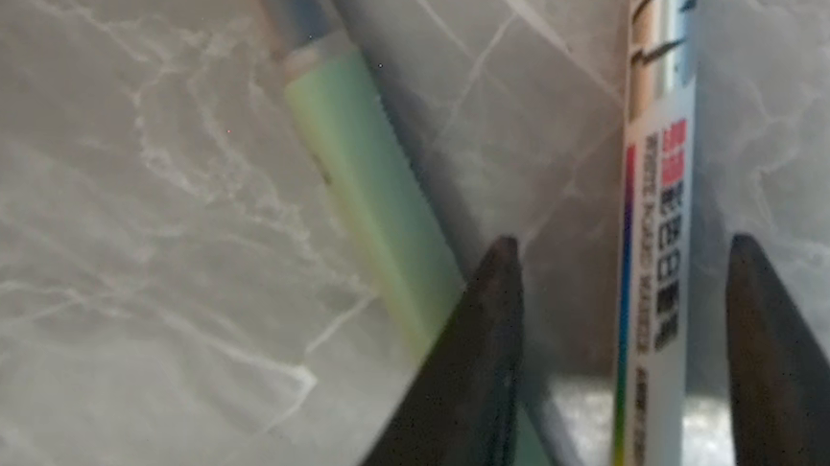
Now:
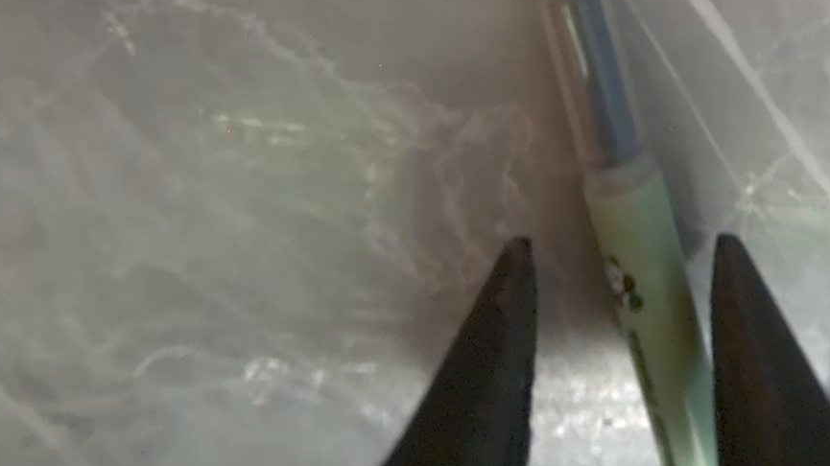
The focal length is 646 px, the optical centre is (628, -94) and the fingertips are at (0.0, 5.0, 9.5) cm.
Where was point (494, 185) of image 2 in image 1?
[243, 94]
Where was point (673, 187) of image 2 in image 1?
[379, 66]
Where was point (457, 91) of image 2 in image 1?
[196, 14]
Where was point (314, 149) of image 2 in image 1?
[88, 88]
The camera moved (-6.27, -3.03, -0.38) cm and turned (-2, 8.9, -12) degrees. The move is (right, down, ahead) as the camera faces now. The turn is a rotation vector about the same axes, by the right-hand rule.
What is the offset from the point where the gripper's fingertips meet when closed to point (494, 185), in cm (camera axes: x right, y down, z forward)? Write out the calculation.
Same point in image 1: (243, 94)
Lens distortion: small
Without the rotation = (243, 94) rotated by (2, -8.9, 12) degrees = (63, -13)
Disparity in x = 63 - 494 = -431 px
Pixels from centre = 63 - 628 = -565 px
Depth = (focal length * move right - pixels from centre * move ahead) / disparity = (646 * (-6.27) - (-565) * (-0.38)) / (-431) = (-4050.42 - 214.7) / (-431) = -4265.12 / (-431) = 9.9 cm
Right of the camera ≈ -2.0 cm
Down from the camera ≈ 4.0 cm
From the fingertips = (right, down, depth) - fingertips = (-2.0, 4.0, 9.9) - (0.0, 5.0, 9.5) = (-2.0, -1.0, 0.4) cm
Is that point where the fingertips would close? maybe
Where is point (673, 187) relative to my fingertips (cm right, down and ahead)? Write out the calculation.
Same point in image 1: (379, 66)
Lens distortion: small
Without the rotation = (379, 66) rotated by (2, -8.9, 12) degrees = (230, -16)
Disparity in x = 230 - 673 = -443 px
Pixels from centre = 230 - 628 = -398 px
Depth = (focal length * move right - pixels from centre * move ahead) / disparity = (646 * (-6.27) - (-398) * (-0.38)) / (-443) = (-4050.42 - 151.24) / (-443) = -4201.66 / (-443) = 9.5 cm
Right of the camera ≈ 0.7 cm
Down from the camera ≈ 3.9 cm
From the fingertips = (right, down, depth) - fingertips = (0.7, 3.9, 9.5) - (0.0, 5.0, 9.5) = (0.7, -1.1, 0.0) cm
Is that point where the fingertips would close? maybe
